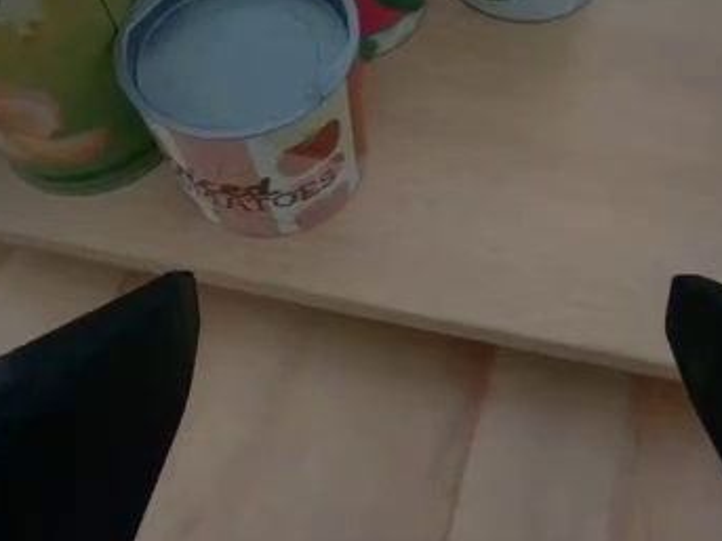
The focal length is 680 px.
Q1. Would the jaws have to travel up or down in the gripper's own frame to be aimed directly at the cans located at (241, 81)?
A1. up

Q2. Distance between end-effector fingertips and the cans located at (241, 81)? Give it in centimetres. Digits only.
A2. 9.9

